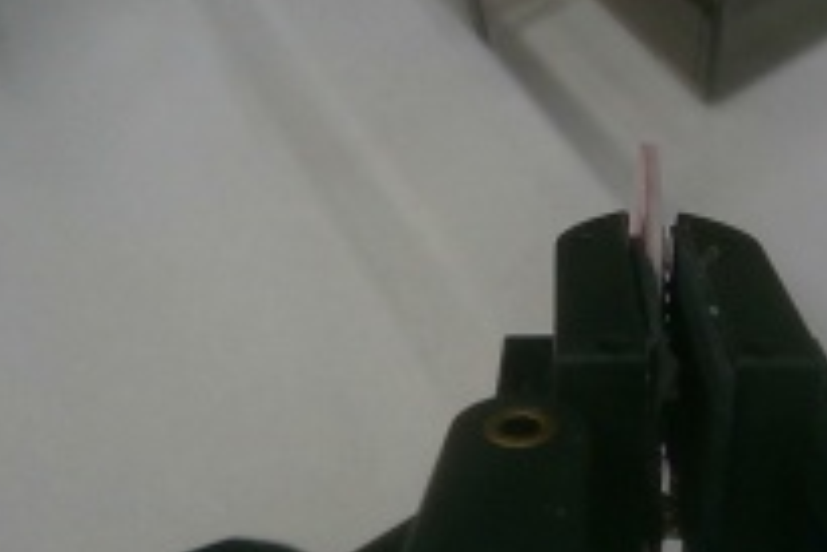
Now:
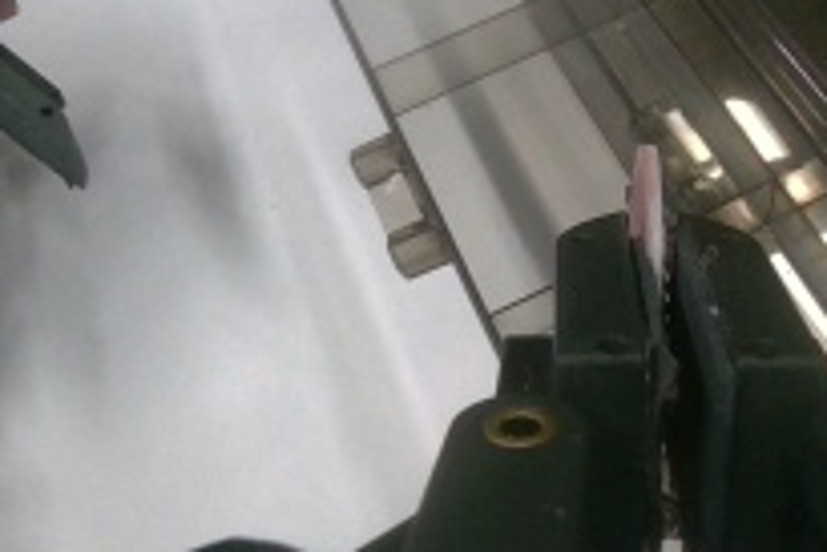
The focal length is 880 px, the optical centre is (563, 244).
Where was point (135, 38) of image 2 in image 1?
out of view
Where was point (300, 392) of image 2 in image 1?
[185, 41]
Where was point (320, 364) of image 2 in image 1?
[201, 20]
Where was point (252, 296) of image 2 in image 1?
out of view
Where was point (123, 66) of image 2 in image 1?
out of view
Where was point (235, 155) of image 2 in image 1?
out of view
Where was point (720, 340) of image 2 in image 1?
on the gripper
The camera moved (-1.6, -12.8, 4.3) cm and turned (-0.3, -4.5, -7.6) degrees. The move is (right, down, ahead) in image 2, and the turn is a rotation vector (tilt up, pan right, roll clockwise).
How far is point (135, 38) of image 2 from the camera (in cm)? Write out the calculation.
In image 1: out of view, so can't triangulate
Depth by eye: about 33.8 cm
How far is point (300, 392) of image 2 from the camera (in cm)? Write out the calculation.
In image 1: (185, 41)
Lens distortion: small
Without the rotation = (185, 41) rotated by (0.3, 4.5, 7.6) degrees = (293, 0)
Shift in y = 0 - 392 = -392 px
Pixels from centre = 0 - 244 = -244 px
Depth = (focal length * move down - pixels from centre * move ahead) / shift = (880 * (-12.8) - (-244) * 4.3) / (-392) = (-11264 - (-1049.2)) / (-392) = -10214.8 / (-392) = 26.1 cm
